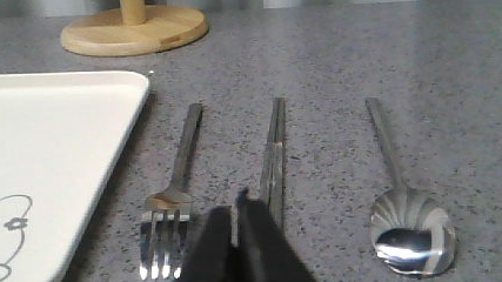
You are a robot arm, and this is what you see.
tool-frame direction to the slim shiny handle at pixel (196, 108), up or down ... down
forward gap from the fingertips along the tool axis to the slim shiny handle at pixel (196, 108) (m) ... 0.287
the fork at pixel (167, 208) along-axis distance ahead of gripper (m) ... 0.143
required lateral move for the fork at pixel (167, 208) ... left
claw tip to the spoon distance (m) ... 0.168
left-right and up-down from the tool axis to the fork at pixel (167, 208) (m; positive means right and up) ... (-0.033, -0.081)
